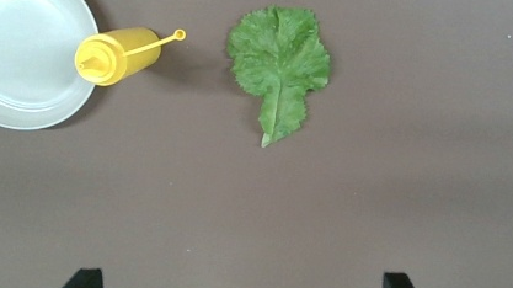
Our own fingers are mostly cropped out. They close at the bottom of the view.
Check the wrist cam and decide if the hand goes up or down to aim at the yellow squeeze bottle at [112, 56]. up
How far is the leaf at [279, 56] from where the picture was taken, in cm? Number only. 56
I need to point straight at the leaf at [279, 56]. How much left/right, how much up/down, in cm? Number only. Use signs: + is left and down. -2, -8
Is the tool tip left of the yellow squeeze bottle at [112, 56]? (Y/N) N
Find the depth of the yellow squeeze bottle at [112, 56]. Answer in cm. Number only. 42
